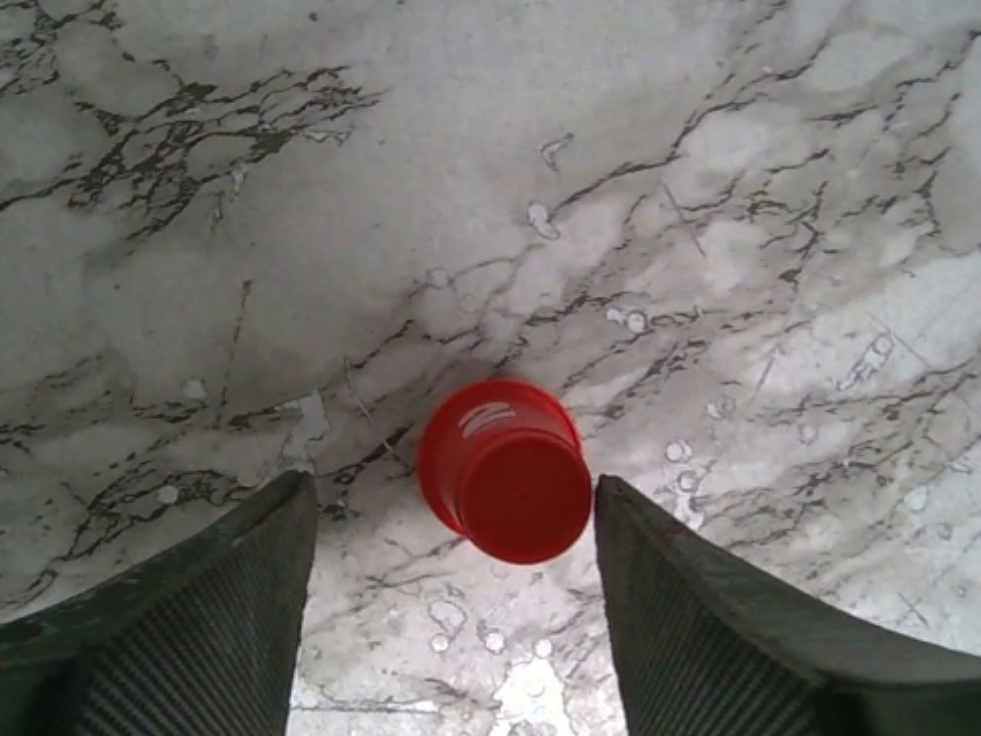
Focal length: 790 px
Q: In order to align with the red capsule at (503, 471), should the arm translate left or right?
A: right
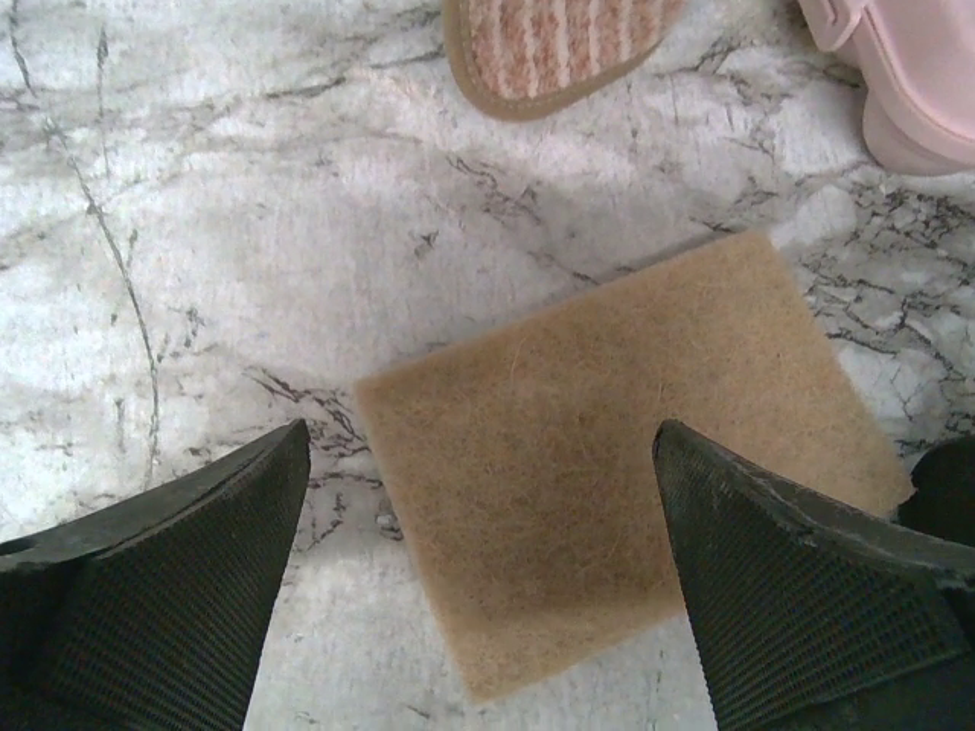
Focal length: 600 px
Q: In order to align with the striped woven mitt at (556, 46), should the arm translate left or right?
A: right
